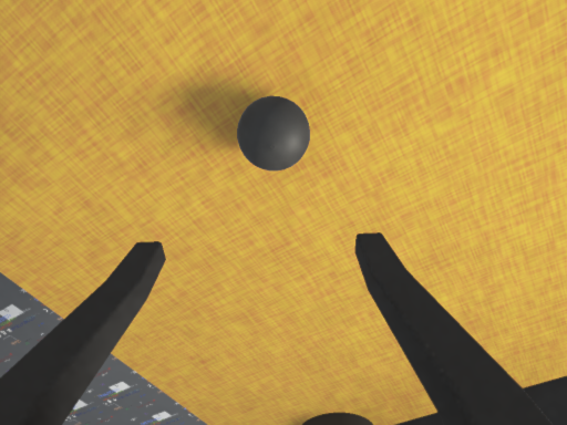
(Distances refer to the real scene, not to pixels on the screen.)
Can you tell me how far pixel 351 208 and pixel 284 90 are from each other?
0.297 ft

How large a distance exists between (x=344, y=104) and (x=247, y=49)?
0.204ft

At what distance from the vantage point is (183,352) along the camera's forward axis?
0.31 meters

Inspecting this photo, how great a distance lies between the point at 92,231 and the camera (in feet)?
0.78

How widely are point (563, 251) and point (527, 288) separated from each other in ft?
0.13

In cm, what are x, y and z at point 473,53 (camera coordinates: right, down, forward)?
(10.2, -8.5, 17.8)

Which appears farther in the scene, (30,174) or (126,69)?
(30,174)

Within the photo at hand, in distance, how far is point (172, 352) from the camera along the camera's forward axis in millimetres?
308

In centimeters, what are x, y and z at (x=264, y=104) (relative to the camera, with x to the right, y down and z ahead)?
(-1.0, -5.4, 16.5)

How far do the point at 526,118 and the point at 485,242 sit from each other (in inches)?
3.56

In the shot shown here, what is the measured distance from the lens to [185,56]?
0.589ft

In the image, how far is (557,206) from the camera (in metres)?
0.23

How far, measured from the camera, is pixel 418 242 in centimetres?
24.2

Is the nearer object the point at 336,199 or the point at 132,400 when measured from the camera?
the point at 336,199

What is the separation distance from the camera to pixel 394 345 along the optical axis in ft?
0.99

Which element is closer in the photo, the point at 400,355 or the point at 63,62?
the point at 63,62

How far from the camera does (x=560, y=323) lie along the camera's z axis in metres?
0.28
